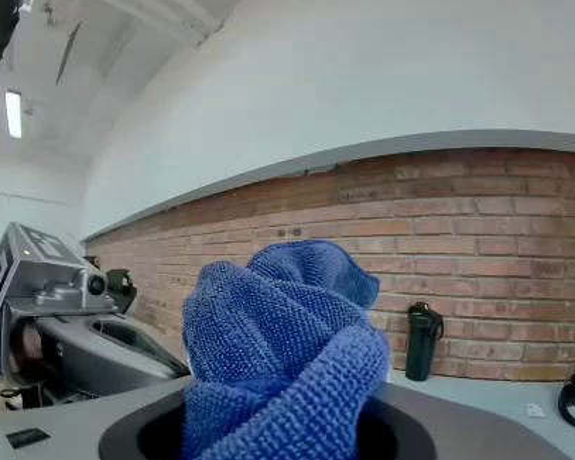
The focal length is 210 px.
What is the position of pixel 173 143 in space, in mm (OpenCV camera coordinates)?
(-714, -577, 1234)

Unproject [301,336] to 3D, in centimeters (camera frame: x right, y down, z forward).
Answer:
(0.6, 3.8, 7.1)

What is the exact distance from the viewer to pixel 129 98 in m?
2.155

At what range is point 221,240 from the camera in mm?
1045

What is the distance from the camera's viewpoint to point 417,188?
63.1cm

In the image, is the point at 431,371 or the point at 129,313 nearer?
the point at 431,371

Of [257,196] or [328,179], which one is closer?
[328,179]

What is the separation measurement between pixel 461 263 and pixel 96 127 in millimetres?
4213

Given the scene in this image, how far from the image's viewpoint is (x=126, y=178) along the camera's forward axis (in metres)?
1.651

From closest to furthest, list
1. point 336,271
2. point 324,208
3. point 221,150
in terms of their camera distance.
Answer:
point 336,271 < point 324,208 < point 221,150

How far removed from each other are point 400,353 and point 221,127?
1.176 metres

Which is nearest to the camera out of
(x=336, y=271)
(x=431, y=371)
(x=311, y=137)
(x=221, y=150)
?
(x=336, y=271)

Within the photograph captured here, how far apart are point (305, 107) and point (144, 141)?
1.501 m

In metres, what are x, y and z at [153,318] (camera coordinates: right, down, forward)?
(-1.003, 0.637, 1.318)

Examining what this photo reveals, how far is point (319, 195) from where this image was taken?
806mm

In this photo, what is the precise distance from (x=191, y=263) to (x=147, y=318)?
2.491 ft

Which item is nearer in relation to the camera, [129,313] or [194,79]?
[194,79]

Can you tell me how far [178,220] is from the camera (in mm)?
1303

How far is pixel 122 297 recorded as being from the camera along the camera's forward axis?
1.145 meters

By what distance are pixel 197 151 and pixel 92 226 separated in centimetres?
252.8

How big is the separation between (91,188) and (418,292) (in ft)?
13.643

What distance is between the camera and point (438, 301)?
1.745ft

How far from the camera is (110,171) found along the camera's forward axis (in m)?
2.036
